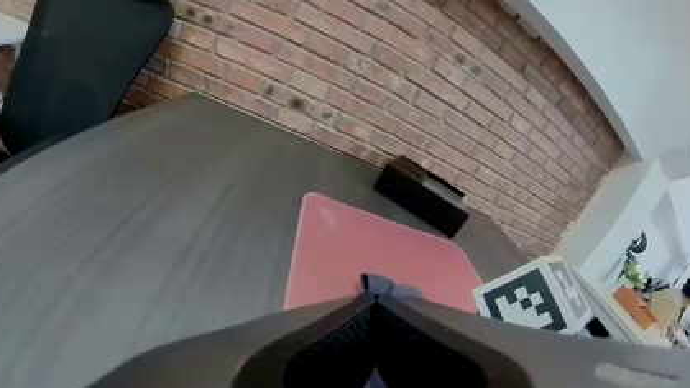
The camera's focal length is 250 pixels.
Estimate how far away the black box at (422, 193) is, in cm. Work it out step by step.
Actual span ≈ 24.7 cm
Endpoints: (383, 169), (465, 220)
Span in pixels = √((465 − 383)² + (220 − 169)²) = 97 px
Distance = focal length × actual span / span in pixels = 250 × 24.7 / 97 = 63.7 cm
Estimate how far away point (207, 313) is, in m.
0.189
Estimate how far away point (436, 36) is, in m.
0.670
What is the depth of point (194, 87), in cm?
61.9
